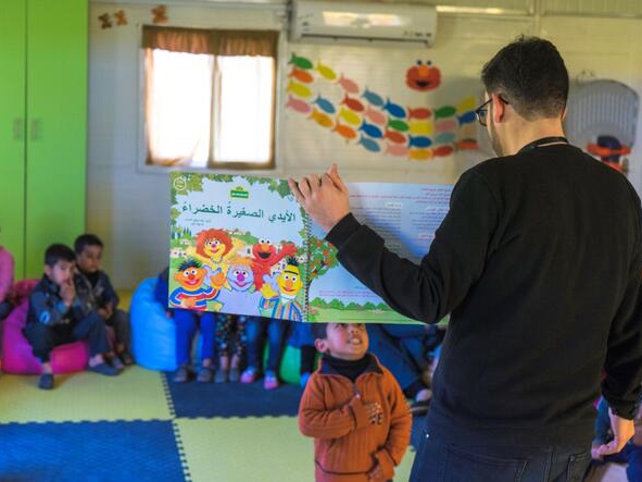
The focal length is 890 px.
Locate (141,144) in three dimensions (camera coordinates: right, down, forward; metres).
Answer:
(-1.28, -0.69, 6.40)

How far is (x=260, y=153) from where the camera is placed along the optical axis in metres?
6.53

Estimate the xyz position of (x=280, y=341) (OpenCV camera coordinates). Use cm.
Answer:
(-21, 53, 471)

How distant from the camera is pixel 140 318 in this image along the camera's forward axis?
4.92 metres

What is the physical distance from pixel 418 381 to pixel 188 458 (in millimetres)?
1326

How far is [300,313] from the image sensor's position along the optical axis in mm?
2020

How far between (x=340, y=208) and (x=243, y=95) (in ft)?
16.1

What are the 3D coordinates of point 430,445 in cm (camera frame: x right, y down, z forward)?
(20, 38, 164)

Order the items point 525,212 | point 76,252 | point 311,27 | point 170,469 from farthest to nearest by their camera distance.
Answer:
point 311,27, point 76,252, point 170,469, point 525,212

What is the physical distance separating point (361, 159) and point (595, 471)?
3854mm

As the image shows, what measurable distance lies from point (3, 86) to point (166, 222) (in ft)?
4.79

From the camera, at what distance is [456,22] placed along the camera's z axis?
21.6ft

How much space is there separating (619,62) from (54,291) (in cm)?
455

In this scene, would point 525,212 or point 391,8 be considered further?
point 391,8

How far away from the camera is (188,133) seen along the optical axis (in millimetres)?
6425

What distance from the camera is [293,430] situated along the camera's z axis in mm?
4021

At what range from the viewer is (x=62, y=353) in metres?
4.71

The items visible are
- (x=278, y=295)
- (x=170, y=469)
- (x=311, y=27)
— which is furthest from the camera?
(x=311, y=27)

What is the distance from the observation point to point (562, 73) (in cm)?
156

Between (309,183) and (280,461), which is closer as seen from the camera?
(309,183)

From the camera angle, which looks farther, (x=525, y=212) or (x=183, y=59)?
(x=183, y=59)

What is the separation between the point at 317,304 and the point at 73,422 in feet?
7.78

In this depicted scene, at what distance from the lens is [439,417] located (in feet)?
5.35
